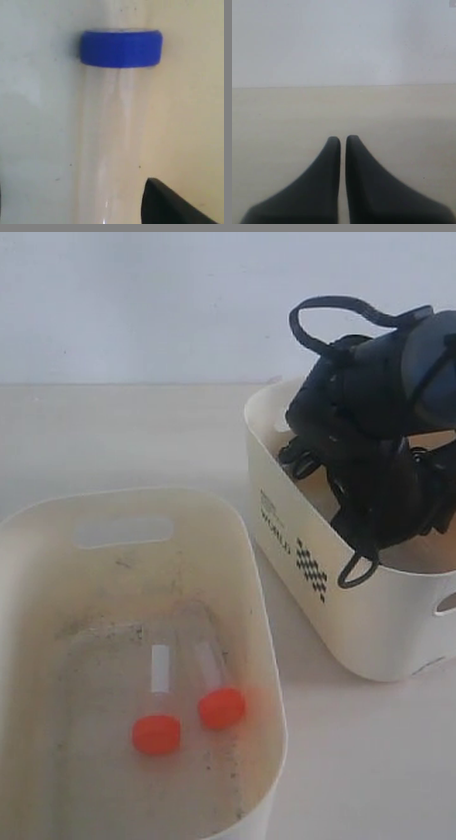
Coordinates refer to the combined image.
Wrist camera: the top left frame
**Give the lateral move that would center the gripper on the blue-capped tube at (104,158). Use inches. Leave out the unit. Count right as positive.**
0.6

